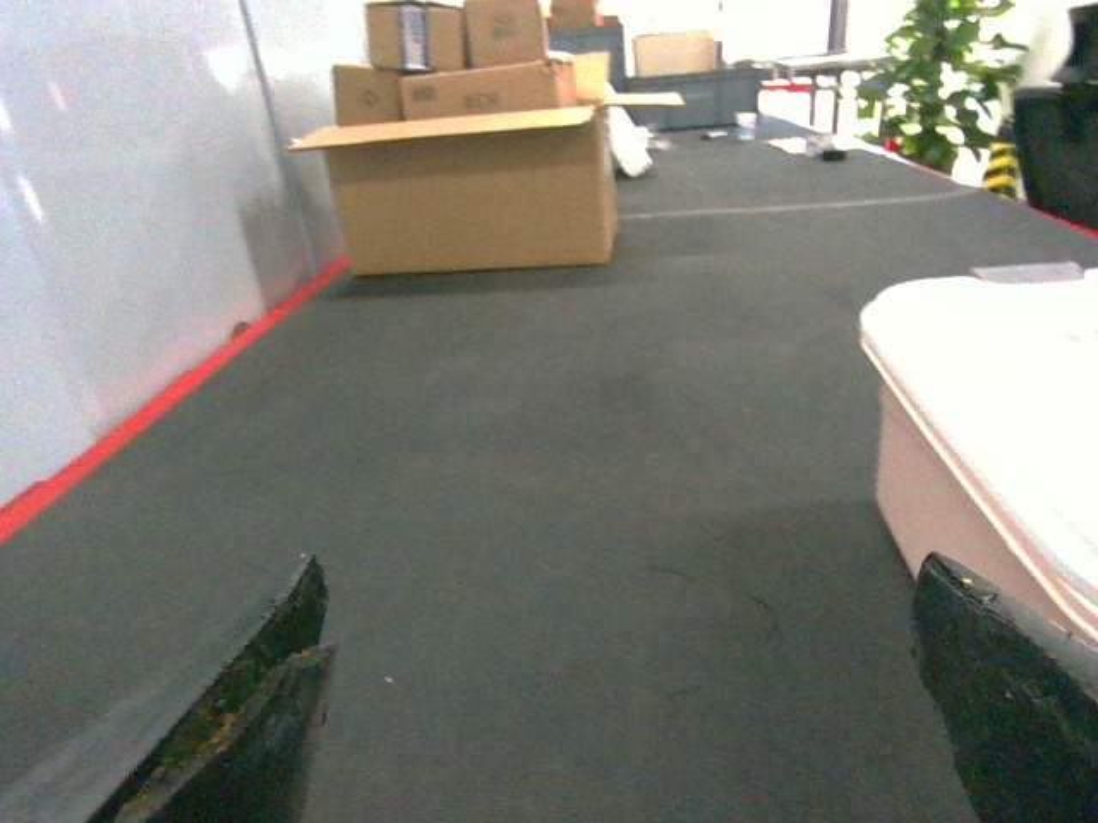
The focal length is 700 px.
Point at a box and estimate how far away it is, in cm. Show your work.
Position in the image: (508, 33)
Edge pixels: (467, 33), (546, 33)
Apparent size = 546 - 467 = 79 px
Real size ~ 12.9 cm
Distance from the camera = focal length * real size / apparent size = 700 * 12.9 / 79 = 114.3 cm
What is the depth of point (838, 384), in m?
0.714
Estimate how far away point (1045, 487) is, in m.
0.266
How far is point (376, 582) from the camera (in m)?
0.503
